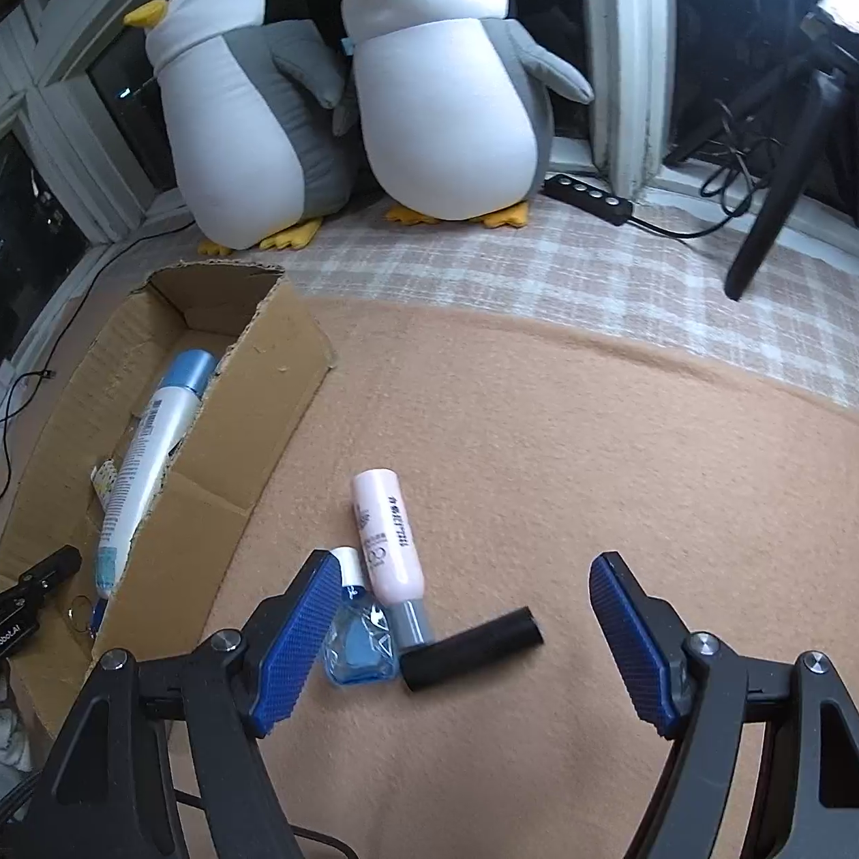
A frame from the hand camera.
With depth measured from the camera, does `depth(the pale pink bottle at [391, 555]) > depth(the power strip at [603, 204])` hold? no
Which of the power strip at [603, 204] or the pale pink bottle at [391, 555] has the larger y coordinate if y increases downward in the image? the pale pink bottle
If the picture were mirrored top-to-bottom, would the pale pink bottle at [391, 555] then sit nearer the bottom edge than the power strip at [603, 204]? no
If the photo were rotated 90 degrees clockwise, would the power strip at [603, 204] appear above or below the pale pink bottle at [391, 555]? below
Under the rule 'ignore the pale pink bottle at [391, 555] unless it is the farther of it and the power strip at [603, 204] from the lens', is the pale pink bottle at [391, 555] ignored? yes
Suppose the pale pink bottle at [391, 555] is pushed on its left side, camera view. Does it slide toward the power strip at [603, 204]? yes
